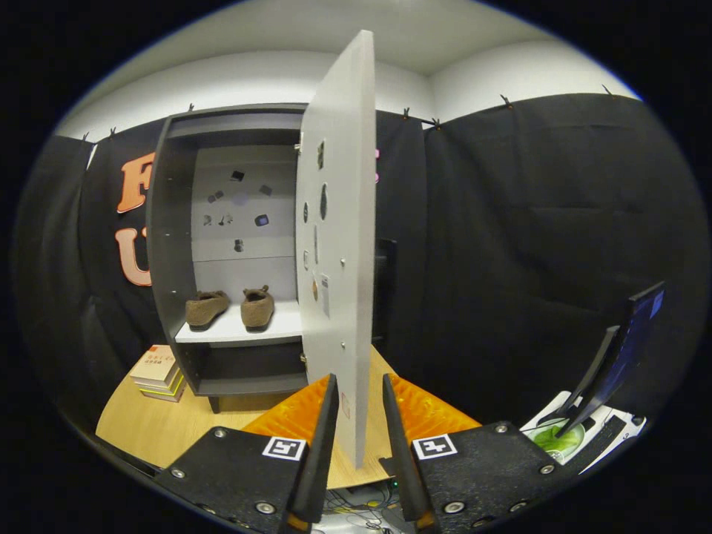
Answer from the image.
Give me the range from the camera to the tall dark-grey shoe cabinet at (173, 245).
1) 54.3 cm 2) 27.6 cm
1
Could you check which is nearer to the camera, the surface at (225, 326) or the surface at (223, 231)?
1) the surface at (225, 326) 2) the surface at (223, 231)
1
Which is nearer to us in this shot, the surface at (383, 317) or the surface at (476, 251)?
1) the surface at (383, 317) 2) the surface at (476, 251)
2
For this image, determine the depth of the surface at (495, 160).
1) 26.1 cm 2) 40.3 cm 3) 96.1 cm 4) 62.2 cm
3
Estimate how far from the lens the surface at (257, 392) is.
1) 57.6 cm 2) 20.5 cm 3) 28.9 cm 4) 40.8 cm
1
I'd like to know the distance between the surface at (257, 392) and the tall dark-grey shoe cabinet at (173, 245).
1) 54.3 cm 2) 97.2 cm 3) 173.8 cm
1
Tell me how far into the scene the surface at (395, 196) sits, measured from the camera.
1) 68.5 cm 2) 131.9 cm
2
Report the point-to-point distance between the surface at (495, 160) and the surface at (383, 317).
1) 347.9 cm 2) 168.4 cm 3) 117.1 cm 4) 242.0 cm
3
